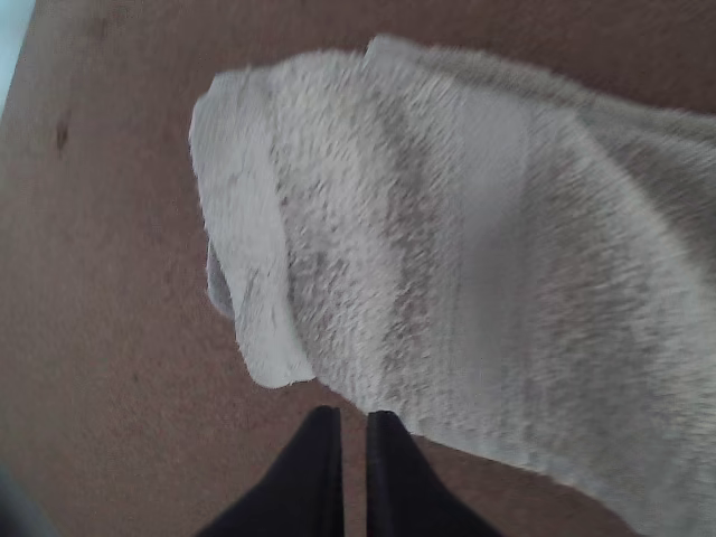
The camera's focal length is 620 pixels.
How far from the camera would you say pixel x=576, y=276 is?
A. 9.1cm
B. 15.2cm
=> B. 15.2cm
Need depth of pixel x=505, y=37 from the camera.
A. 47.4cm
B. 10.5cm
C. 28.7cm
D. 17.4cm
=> D. 17.4cm
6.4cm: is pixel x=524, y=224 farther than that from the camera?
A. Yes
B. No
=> A. Yes
